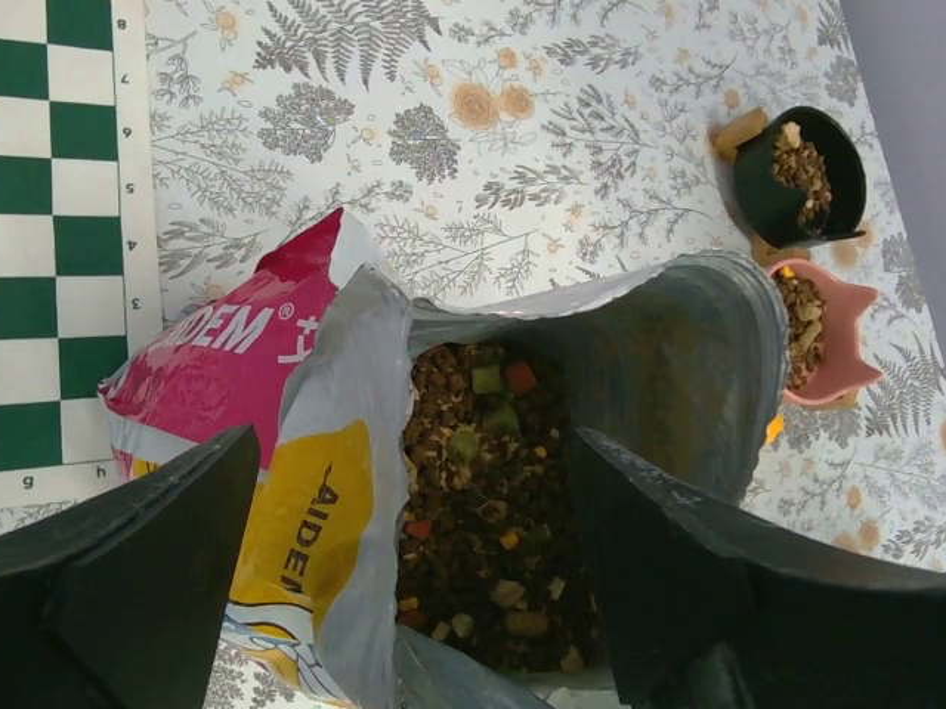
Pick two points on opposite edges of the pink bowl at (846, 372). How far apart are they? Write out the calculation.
Physical size ≈ 11.5 cm
Opposite edges: (820, 268), (837, 398)
Apparent size = √((837 − 820)² + (398 − 268)²) = 131 px
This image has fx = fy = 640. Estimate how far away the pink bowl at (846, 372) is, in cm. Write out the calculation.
Distance from the camera = focal length × physical size / apparent size = 640 × 11.5 / 131 = 56.2 cm
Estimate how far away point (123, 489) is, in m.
0.103
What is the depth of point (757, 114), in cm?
56.0
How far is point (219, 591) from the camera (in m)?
0.122
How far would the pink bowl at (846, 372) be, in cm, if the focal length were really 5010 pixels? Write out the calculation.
Distance from the camera = focal length × physical size / apparent size = 5010 × 11.5 / 131 = 439.8 cm
